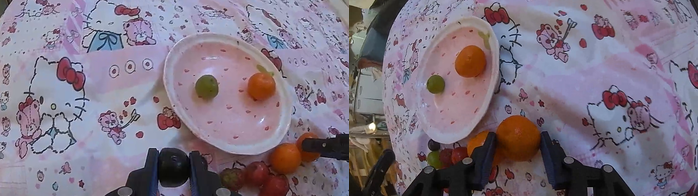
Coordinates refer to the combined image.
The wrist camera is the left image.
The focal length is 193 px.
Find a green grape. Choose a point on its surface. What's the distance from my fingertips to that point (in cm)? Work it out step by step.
Where the fingertips would meet: pixel (172, 157), depth ≈ 13.1 cm
Green grape: pixel (207, 86), depth ≈ 24.2 cm
Ahead = object depth − fingertip depth = 24.2 − 13.1 = 11.1 cm
Right of the fingertips ≈ 4.4 cm
Down from the fingertips ≈ -6.1 cm
Total distance = √(ahead² + right² + down²) = √(11.1² + 4.4² + (-6.1)²) = 13.4 cm
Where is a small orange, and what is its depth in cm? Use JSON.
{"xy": [261, 85], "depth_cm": 25.4}
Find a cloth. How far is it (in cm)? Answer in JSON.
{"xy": [78, 125], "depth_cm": 19.9}
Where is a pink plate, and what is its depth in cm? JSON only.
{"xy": [234, 138], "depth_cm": 23.4}
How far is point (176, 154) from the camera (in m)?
0.113
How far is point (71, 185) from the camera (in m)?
0.155
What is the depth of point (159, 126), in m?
0.216
